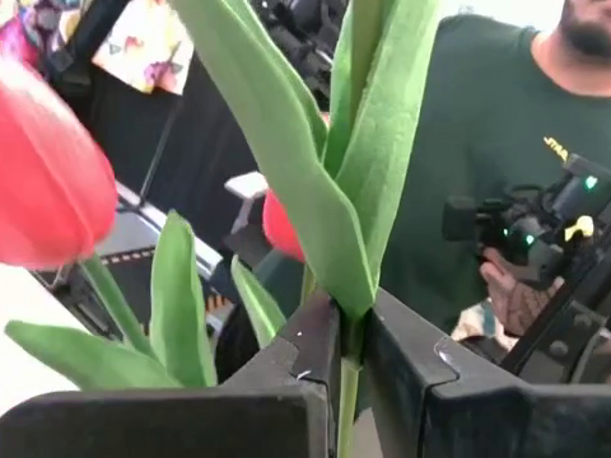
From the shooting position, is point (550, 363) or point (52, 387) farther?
point (52, 387)

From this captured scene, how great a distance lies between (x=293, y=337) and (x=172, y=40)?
2561 mm

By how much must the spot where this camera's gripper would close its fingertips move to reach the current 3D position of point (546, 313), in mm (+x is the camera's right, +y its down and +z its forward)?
(133, 31, 134)

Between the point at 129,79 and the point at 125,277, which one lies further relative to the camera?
the point at 129,79

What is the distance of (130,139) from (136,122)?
121 millimetres

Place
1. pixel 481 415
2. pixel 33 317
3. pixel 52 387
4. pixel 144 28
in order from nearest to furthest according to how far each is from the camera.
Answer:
pixel 481 415
pixel 52 387
pixel 33 317
pixel 144 28

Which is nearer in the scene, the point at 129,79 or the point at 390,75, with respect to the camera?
the point at 390,75

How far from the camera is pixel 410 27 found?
93 millimetres

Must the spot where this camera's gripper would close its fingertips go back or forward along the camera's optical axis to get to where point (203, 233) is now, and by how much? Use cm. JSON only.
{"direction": "forward", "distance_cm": 252.2}

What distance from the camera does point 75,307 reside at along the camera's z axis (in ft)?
1.543

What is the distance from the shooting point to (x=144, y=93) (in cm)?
253.2

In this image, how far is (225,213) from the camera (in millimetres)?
2543

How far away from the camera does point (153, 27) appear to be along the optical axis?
230.2 cm

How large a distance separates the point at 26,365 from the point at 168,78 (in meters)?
2.315

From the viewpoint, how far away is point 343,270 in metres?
0.091

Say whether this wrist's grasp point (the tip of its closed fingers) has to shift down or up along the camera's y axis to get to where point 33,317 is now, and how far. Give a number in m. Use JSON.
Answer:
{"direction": "down", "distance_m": 0.072}

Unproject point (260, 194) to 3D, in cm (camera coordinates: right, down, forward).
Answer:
(-14.4, -11.2, 132.5)

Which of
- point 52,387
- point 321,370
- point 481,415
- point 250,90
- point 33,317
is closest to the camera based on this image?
point 481,415

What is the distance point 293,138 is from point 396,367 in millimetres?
49

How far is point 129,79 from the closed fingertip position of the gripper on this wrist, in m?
2.688

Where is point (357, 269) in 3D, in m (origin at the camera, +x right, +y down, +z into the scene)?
(0.011, 0.009, 0.090)

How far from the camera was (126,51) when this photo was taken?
238.5cm

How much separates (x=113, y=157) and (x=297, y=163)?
2969 millimetres

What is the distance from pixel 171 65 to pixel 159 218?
0.930 metres

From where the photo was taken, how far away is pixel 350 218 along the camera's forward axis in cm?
8.7

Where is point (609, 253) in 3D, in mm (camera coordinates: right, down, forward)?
(168, 14, 223)

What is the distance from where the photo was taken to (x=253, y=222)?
145.4 cm
